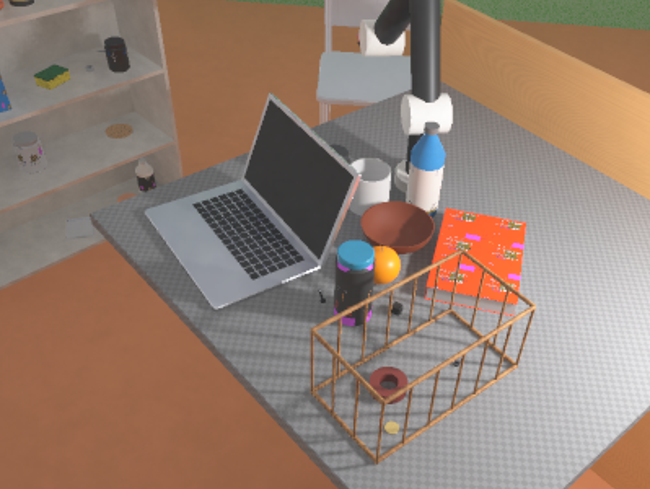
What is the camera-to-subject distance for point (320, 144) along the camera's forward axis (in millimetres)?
1350

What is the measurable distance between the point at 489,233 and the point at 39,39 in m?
1.913

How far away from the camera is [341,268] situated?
1.172 metres

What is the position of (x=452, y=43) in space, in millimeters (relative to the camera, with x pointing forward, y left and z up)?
(1871, -335, 527)

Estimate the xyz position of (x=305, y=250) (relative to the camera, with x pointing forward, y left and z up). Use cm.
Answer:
(139.0, 3.7, -1.2)

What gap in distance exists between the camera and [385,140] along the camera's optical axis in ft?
5.642

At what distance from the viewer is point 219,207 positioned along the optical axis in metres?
1.488

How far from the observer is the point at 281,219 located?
4.765 feet

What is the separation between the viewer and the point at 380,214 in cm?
145.8

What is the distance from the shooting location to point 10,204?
253.4 cm

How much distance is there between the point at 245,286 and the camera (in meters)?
1.312

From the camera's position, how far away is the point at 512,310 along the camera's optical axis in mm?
1269

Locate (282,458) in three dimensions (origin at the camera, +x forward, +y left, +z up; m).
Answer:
(2.123, 0.128, -0.648)

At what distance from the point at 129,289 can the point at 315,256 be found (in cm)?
148.9

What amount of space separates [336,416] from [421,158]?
0.561 m
